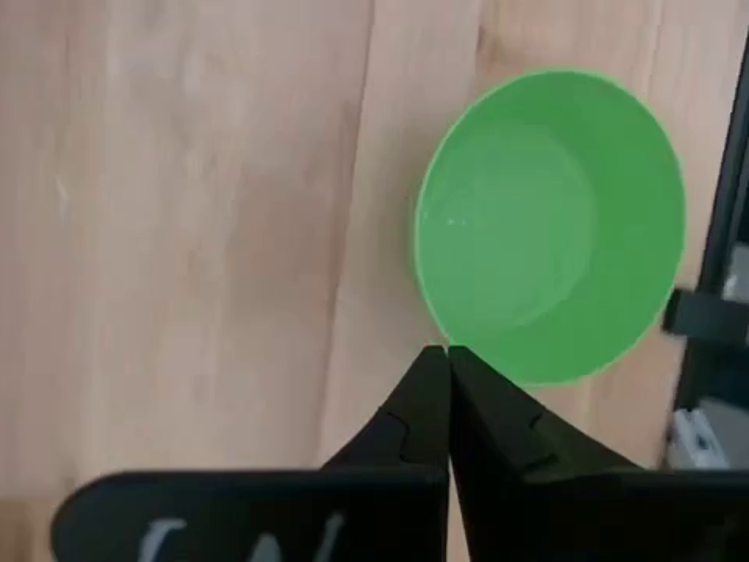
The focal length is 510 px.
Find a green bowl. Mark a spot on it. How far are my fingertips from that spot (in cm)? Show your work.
Where the fingertips would meet: at (450, 374), depth ≈ 11.0 cm
Green bowl: at (550, 217), depth ≈ 23.4 cm
Ahead = object depth − fingertip depth = 23.4 − 11.0 = 12.4 cm
Right of the fingertips ≈ 5.8 cm
Down from the fingertips ≈ -5.1 cm
Straight-line distance = √(ahead² + right² + down²) = √(12.4² + 5.8² + (-5.1)²) = 14.6 cm
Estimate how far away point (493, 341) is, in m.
0.234
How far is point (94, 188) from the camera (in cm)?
18.3
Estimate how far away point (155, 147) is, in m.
0.187
